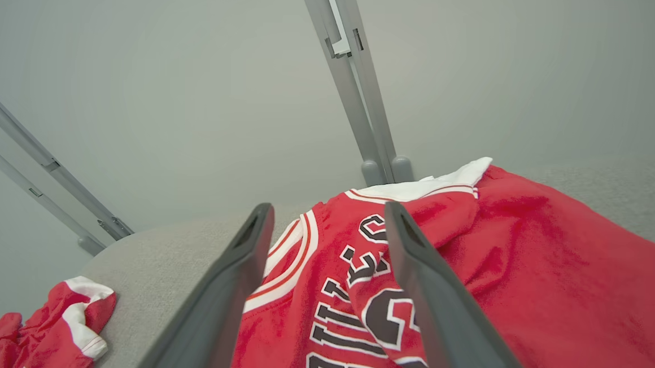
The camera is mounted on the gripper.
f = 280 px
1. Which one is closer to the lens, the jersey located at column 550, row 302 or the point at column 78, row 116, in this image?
the jersey located at column 550, row 302
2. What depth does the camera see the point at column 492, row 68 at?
approx. 46.7 cm
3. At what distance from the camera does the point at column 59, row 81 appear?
approx. 68.0 cm
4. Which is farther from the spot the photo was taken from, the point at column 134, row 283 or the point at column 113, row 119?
the point at column 113, row 119
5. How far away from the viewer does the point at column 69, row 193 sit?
approx. 90.4 cm
